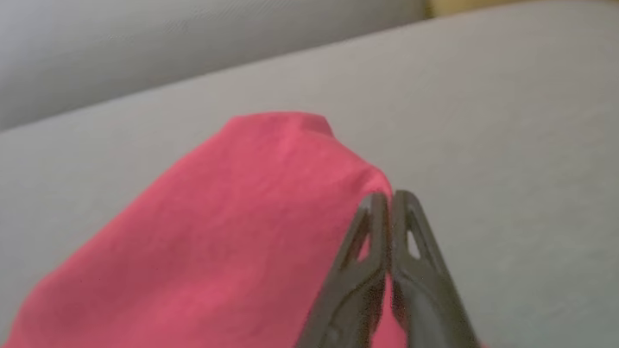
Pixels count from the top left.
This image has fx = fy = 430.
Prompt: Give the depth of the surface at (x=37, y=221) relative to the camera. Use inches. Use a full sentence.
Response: From the viewpoint of this photo, the surface at (x=37, y=221) is 11.7 inches away.

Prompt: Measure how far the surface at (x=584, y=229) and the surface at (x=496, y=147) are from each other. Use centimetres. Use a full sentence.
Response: The distance of the surface at (x=584, y=229) from the surface at (x=496, y=147) is about 7.0 centimetres.

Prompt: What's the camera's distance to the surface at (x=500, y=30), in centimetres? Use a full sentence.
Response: The camera is separated from the surface at (x=500, y=30) by 33.2 centimetres.

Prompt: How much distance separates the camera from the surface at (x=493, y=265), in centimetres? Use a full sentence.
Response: In this image, the depth of the surface at (x=493, y=265) is roughly 20.5 centimetres.

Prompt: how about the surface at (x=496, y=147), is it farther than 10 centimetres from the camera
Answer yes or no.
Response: Yes

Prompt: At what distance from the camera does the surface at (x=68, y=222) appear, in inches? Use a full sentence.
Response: From the viewpoint of this photo, the surface at (x=68, y=222) is 11.4 inches away.

